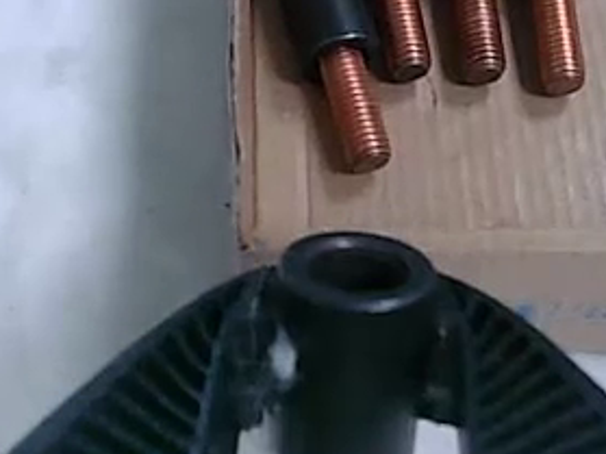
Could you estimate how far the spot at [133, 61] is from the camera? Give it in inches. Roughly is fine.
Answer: 8 inches
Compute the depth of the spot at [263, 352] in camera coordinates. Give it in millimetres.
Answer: 120 millimetres
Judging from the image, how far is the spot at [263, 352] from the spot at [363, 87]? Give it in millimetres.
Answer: 91 millimetres
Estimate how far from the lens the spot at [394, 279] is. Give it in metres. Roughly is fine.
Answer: 0.13 metres
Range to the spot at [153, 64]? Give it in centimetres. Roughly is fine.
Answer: 21 centimetres
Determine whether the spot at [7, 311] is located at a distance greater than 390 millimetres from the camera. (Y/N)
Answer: N
